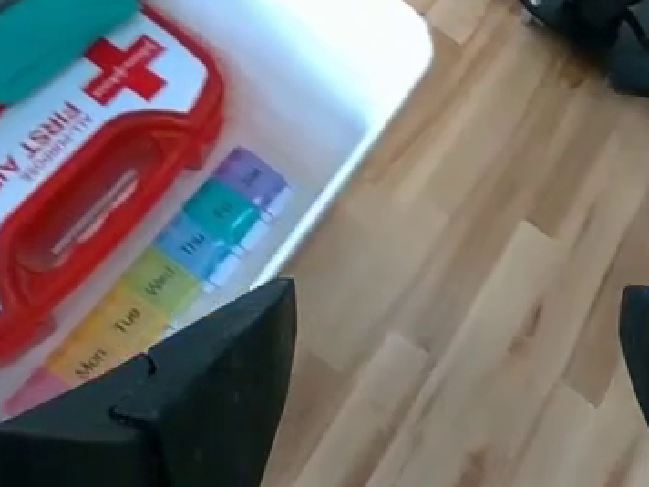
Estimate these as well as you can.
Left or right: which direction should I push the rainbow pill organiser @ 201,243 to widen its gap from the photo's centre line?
Left.
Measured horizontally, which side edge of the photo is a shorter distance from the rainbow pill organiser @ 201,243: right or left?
Left.
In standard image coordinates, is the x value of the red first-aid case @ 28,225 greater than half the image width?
No.
